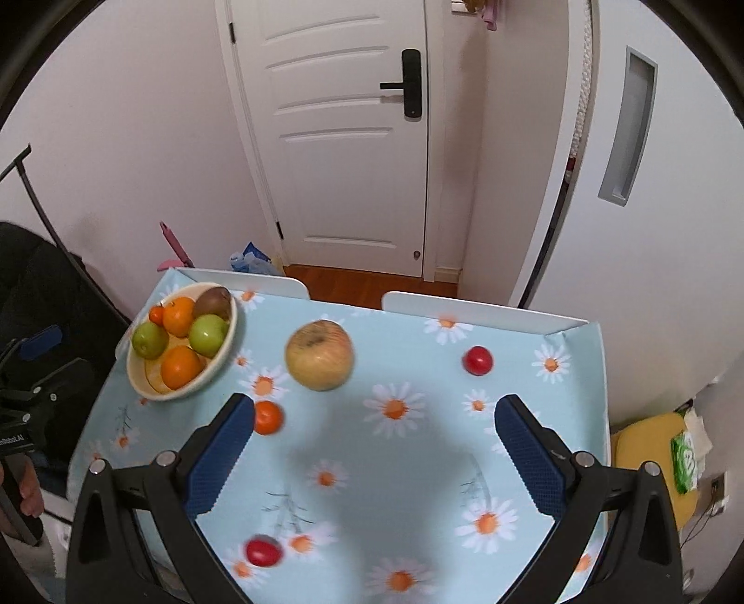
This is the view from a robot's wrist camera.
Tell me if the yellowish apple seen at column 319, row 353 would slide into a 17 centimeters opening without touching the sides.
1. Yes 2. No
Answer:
1
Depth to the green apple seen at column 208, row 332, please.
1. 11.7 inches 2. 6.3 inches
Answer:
1
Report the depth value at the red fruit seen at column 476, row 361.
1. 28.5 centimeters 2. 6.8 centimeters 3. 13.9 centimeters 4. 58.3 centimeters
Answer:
1
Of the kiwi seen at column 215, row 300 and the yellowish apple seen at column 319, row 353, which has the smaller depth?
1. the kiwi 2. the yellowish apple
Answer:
2
